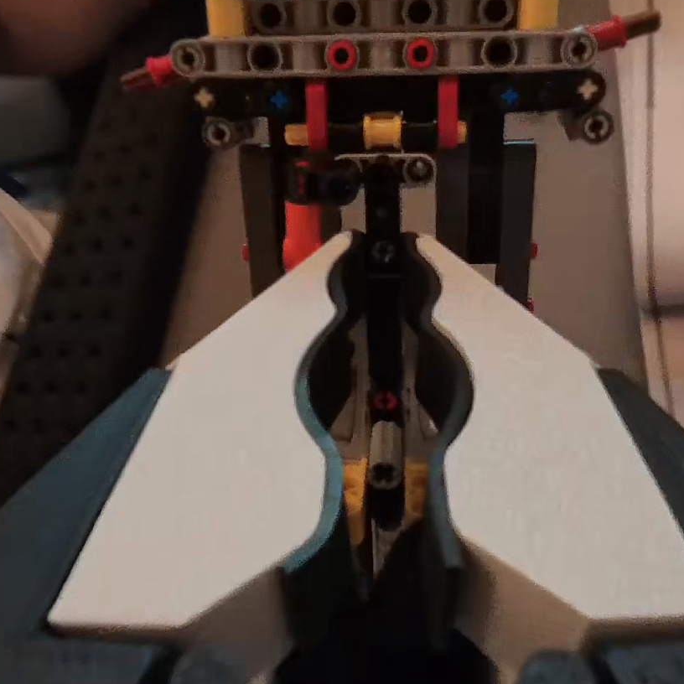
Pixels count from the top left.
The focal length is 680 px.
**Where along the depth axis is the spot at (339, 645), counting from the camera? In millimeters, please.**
Around 138 mm

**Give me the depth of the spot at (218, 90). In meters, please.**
Around 0.141 m

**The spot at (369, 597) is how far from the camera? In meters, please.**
Around 0.147 m

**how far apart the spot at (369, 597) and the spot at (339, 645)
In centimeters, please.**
Around 1.3 cm

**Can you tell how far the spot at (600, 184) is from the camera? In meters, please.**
Around 0.273 m

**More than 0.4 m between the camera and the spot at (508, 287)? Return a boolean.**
False

